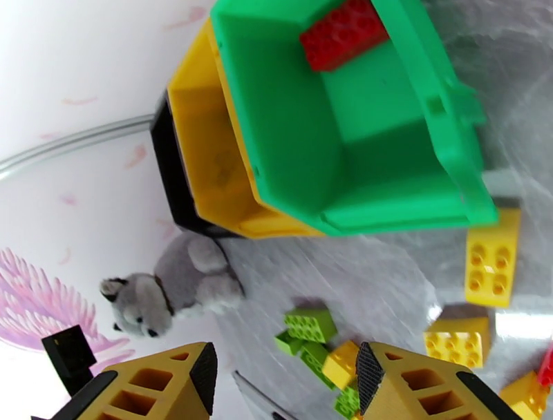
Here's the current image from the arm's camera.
Tell me how far into the scene pixel (153, 86) sits, measured from the camera. I need it in cm. -> 47.3
Depth of pixel (342, 144) from the viewer in cm? -> 20.7
Which one is closer up, pixel (83, 246) or pixel (206, 169)? -> pixel (206, 169)
